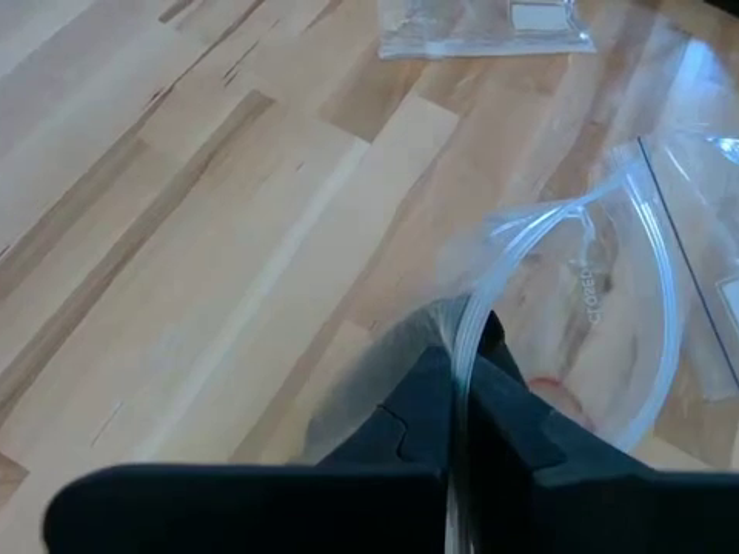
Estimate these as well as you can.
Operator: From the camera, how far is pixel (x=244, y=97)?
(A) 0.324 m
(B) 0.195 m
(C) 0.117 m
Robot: (A) 0.324 m
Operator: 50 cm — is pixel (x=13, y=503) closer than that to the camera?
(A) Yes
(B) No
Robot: (A) Yes
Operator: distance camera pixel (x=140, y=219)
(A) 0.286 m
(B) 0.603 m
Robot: (A) 0.286 m
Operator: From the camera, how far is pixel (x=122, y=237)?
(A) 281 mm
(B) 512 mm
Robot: (A) 281 mm
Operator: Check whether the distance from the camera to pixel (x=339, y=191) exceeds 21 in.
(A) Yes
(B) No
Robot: (B) No
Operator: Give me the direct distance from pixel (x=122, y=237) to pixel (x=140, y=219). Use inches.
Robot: 0.6 in
